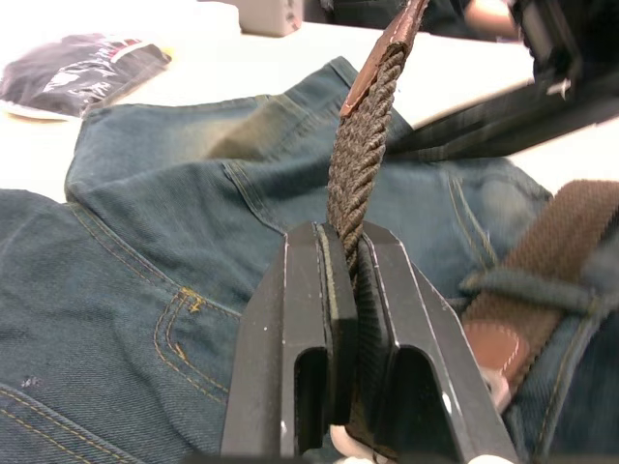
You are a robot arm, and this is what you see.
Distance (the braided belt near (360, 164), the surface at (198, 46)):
55.7 cm.
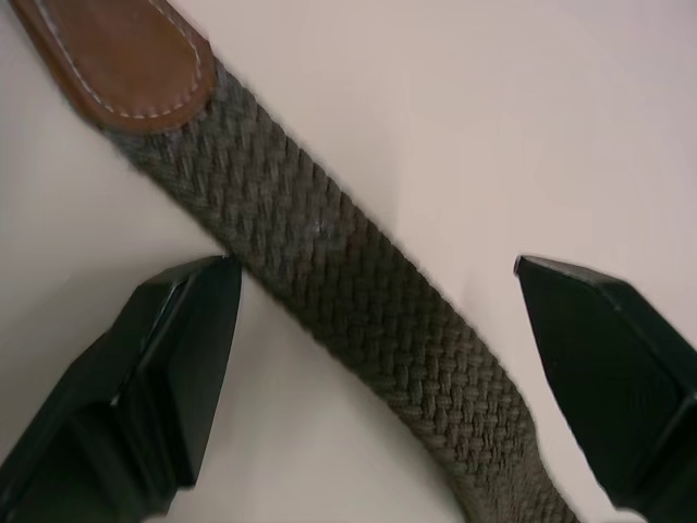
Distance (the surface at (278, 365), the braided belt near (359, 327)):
2.1 cm.
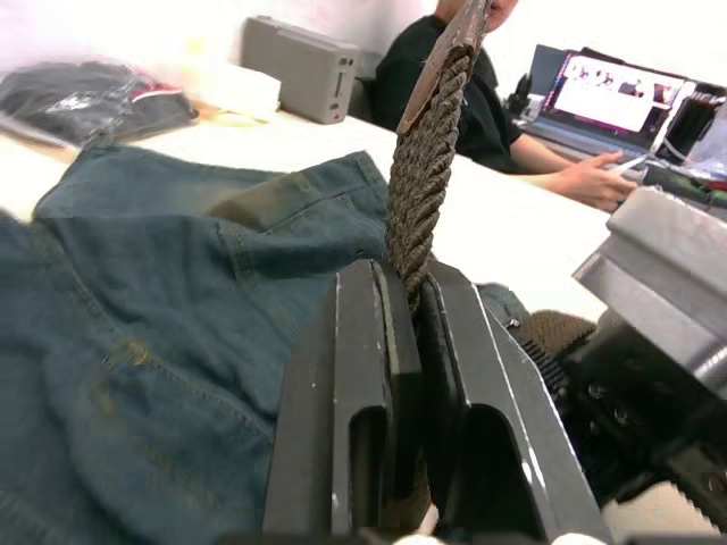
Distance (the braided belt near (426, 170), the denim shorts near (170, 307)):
21.4 cm.
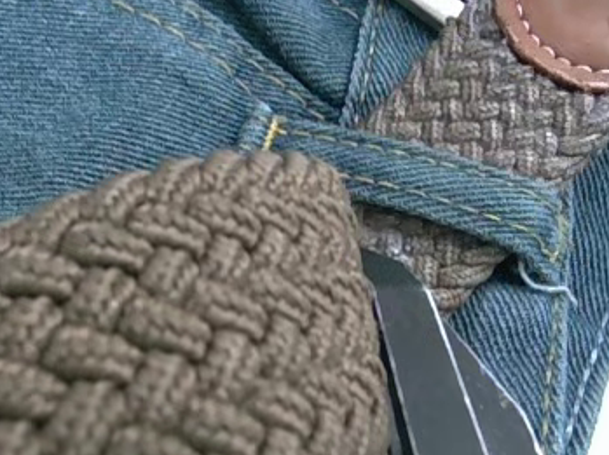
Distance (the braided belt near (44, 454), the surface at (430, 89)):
8.2 cm.
